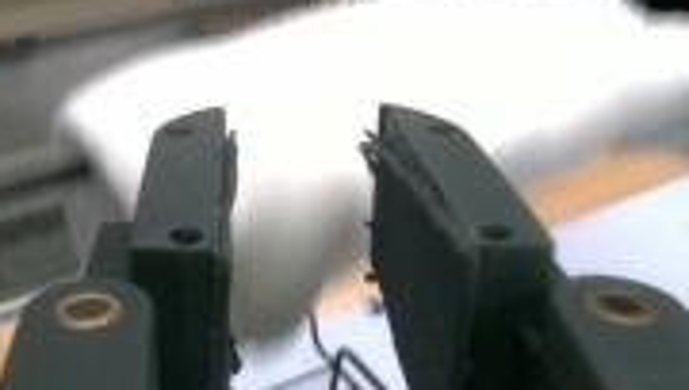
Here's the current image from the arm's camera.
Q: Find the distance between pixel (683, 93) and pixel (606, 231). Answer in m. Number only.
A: 0.463
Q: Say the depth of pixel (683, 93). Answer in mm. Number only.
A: 175
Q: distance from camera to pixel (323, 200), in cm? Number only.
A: 11.8
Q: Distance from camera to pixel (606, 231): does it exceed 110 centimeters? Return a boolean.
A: False
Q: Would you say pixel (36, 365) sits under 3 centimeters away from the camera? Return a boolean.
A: False
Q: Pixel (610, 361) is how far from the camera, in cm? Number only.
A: 6.6
